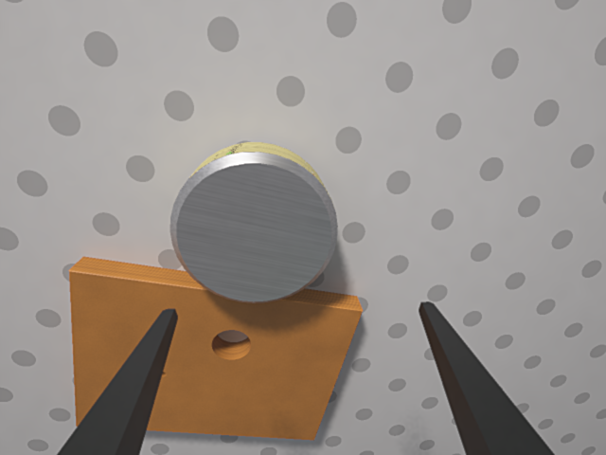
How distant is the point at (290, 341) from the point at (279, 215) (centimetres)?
10.0 centimeters
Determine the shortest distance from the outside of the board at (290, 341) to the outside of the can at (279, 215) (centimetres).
0.5 centimeters
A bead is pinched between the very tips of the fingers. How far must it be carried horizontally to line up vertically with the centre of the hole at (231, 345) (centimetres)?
9.3 centimeters
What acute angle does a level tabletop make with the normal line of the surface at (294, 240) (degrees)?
90 degrees
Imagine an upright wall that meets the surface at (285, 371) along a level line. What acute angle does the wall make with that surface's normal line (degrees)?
0 degrees
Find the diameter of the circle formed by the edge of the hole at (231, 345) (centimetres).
2.6 centimeters
